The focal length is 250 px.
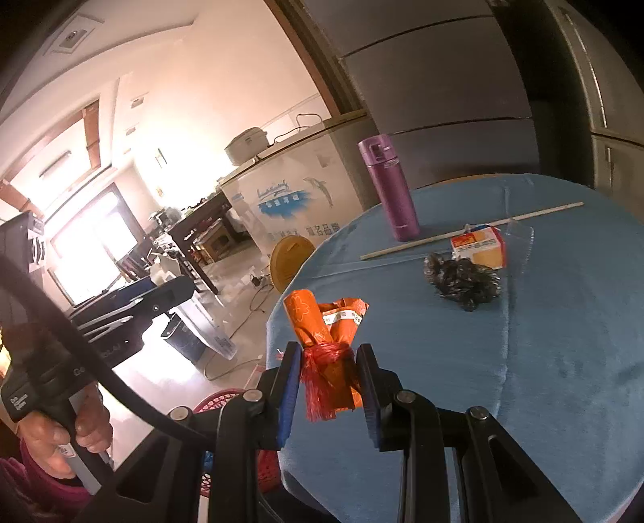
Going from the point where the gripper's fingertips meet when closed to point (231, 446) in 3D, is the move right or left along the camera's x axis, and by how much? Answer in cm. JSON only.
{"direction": "left", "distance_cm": 2.7}

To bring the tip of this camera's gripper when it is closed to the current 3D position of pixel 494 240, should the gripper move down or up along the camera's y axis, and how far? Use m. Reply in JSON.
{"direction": "up", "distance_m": 0.103}

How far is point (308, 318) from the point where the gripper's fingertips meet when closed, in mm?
21

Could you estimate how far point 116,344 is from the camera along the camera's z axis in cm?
9.3

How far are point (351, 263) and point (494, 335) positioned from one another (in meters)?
0.334

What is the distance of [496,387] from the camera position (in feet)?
0.689

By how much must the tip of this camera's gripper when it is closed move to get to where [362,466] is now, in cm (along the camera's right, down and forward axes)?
(3.9, 16.1, 8.3)

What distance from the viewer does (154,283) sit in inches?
6.96

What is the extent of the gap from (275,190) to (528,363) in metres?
1.439

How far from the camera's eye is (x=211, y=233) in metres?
3.206

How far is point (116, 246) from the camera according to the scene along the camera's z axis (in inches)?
145.24

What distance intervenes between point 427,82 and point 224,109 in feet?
7.137

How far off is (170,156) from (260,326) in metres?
3.283

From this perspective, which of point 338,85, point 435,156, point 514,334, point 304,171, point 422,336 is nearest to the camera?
point 514,334

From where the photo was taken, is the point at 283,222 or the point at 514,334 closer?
the point at 514,334

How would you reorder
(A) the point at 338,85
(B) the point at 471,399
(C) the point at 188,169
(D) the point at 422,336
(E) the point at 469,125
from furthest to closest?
(C) the point at 188,169 > (A) the point at 338,85 > (E) the point at 469,125 > (D) the point at 422,336 > (B) the point at 471,399

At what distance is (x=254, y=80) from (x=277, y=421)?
2.330 metres

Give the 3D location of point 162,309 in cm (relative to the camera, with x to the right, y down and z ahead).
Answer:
(-11.0, 1.8, 14.0)

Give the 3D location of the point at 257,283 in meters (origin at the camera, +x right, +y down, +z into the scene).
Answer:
(-0.562, -0.007, 1.998)

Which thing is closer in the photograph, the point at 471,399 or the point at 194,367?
the point at 471,399

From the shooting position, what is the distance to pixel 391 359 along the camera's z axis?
0.309 m

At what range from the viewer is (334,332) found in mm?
133

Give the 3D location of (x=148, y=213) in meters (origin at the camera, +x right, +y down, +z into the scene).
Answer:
(-3.956, -1.576, 4.327)

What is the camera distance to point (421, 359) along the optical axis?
28.8 centimetres

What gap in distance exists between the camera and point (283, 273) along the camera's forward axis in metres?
1.270

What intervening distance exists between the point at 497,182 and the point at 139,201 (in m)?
5.979

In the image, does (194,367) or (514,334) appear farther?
(194,367)
